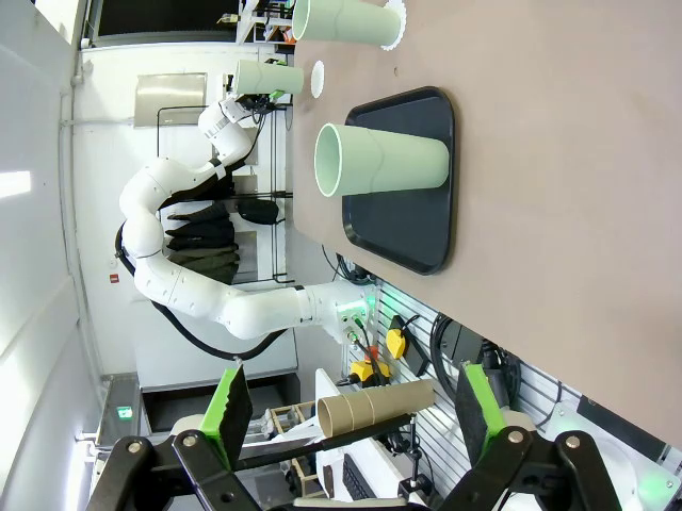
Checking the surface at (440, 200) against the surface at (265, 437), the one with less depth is the surface at (440, 200).
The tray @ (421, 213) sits 2 feet from the camera.
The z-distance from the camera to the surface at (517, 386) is 2 feet.
